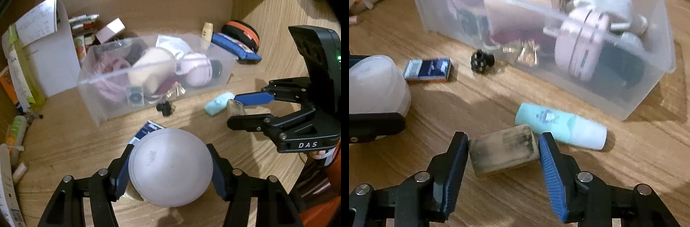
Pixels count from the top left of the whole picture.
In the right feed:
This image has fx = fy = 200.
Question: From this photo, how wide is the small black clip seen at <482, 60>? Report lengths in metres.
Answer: 0.022 metres

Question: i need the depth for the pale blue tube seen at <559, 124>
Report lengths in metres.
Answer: 0.142 metres

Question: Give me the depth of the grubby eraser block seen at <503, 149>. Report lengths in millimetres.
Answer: 114 millimetres

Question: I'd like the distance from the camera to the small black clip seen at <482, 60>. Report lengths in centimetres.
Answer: 18.7 centimetres

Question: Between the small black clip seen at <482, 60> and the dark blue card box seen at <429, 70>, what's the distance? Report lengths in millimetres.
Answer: 53 millimetres

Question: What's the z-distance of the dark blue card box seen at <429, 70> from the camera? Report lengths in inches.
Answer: 7.5 inches

